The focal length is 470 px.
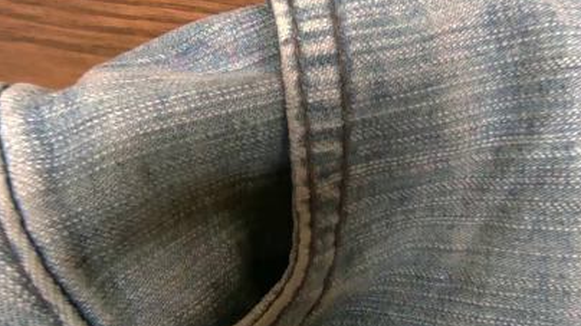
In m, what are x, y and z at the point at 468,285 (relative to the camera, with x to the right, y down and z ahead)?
(0.038, 0.026, 0.096)

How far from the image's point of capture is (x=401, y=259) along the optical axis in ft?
0.33

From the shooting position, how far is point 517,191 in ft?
0.31

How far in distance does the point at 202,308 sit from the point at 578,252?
8.0 cm

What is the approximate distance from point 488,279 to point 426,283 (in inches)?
0.52

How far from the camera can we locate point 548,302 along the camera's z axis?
9.1cm

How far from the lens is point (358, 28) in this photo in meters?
0.10

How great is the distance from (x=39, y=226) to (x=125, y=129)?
0.078ft

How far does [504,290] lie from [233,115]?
6.7 centimetres

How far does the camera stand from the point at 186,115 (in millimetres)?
94

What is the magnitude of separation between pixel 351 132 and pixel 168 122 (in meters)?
0.04

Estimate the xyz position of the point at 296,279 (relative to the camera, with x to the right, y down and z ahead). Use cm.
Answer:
(0.1, 2.3, 9.3)

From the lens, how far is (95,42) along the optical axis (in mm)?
125

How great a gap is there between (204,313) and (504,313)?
6.3cm

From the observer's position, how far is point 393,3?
9.9 centimetres

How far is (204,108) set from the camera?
3.71 inches

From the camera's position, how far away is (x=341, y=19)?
0.10 m

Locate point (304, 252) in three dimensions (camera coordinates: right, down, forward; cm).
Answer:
(0.3, 1.8, 9.3)
